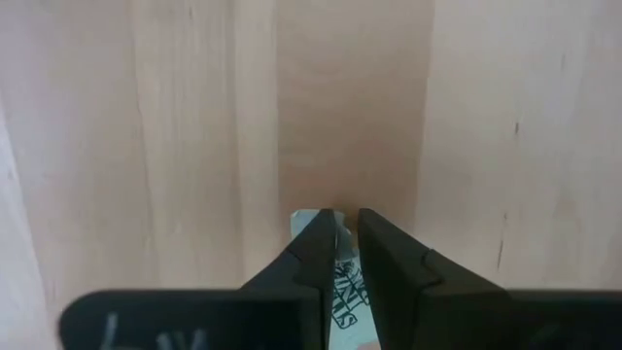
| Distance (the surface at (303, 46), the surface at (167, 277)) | 96 mm |
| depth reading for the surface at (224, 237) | 112 mm |
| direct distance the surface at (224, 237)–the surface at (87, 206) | 50 mm |
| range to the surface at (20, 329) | 127 mm |
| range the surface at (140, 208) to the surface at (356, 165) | 77 mm |
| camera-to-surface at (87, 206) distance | 112 mm |
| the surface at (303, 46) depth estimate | 94 mm |
